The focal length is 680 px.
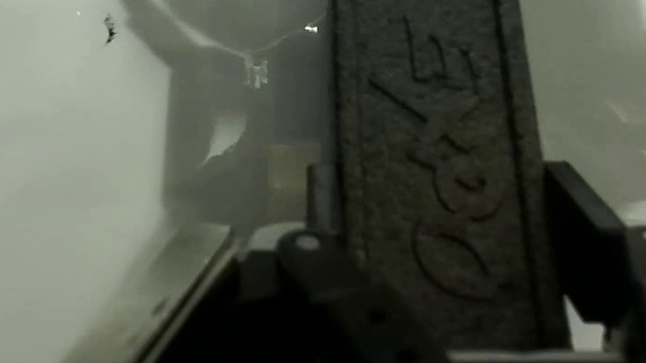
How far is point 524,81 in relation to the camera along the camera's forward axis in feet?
0.52

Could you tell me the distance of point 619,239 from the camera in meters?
0.13

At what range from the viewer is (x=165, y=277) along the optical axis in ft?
0.37

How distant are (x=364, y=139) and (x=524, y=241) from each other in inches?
1.65

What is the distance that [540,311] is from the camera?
0.14 meters

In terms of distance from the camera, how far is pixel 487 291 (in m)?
0.14

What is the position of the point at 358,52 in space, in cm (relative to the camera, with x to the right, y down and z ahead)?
(0.9, -3.2, 16.4)

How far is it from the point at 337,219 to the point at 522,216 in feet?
0.14

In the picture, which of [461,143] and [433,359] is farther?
[461,143]

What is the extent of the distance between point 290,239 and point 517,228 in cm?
5.4

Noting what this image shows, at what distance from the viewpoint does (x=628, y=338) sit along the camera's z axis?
0.10 metres

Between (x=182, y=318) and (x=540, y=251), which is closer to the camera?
(x=182, y=318)

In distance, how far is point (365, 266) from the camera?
14.6 cm

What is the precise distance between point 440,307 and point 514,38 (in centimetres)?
6.8

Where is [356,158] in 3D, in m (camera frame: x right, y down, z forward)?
(0.007, -0.005, 0.153)

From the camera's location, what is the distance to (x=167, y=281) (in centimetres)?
11.0

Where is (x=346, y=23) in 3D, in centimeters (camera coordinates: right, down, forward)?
(0.6, -3.9, 16.4)

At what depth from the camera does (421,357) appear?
0.09 m

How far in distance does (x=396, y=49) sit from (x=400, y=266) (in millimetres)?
54
